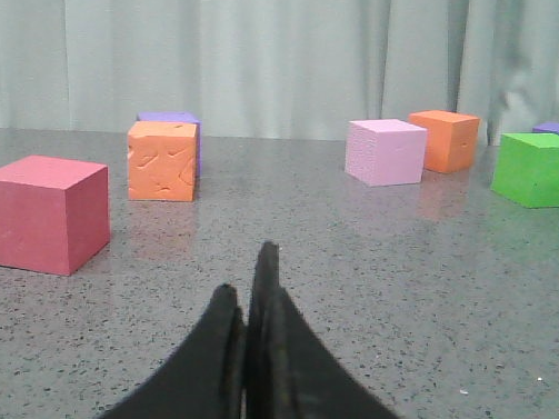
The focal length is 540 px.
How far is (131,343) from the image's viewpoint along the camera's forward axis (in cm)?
29.0

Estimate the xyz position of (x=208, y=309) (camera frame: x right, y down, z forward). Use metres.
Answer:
(-0.015, 0.020, 0.111)

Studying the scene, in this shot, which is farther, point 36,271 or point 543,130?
point 543,130

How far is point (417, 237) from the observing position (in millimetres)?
458

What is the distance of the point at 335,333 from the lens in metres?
0.312

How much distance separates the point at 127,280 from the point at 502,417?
0.229 metres

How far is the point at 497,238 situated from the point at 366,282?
0.510ft

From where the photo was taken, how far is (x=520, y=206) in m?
0.550

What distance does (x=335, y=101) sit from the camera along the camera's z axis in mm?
782

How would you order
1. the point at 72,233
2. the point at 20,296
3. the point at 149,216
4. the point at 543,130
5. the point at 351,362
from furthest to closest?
the point at 543,130, the point at 149,216, the point at 72,233, the point at 20,296, the point at 351,362

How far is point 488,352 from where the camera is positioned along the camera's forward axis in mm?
305

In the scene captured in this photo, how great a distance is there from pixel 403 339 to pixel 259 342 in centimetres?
22.6

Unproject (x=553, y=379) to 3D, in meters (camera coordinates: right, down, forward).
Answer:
(0.139, 0.086, 0.286)

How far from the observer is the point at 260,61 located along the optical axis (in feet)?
2.475

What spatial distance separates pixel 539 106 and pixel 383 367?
65.1cm

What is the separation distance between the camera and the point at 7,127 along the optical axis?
29.83 inches

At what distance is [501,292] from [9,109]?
67.3cm

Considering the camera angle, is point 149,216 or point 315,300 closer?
point 315,300

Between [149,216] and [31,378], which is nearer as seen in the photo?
[31,378]

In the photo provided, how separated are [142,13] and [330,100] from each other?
11.15 inches

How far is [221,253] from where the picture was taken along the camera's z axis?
15.83 inches

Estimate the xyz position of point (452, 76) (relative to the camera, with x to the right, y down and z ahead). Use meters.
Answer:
(0.247, -0.191, 0.791)

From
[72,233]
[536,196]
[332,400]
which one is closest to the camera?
[332,400]
